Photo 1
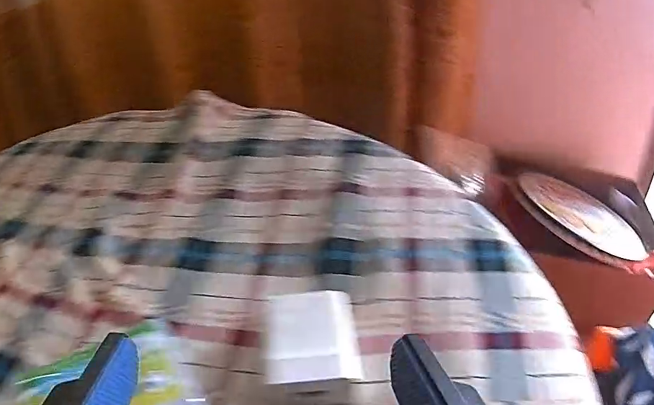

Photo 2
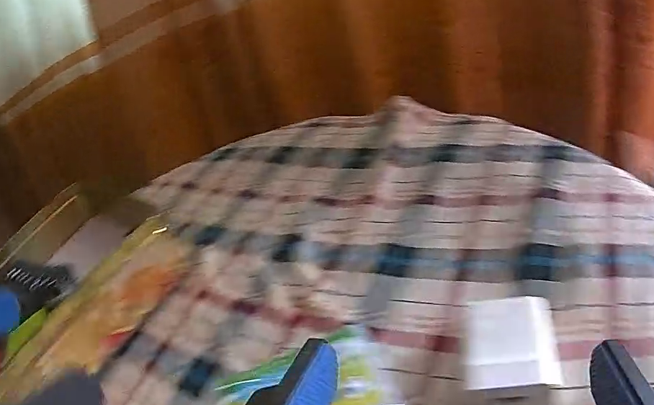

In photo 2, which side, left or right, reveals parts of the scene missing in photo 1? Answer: left
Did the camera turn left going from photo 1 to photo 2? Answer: yes
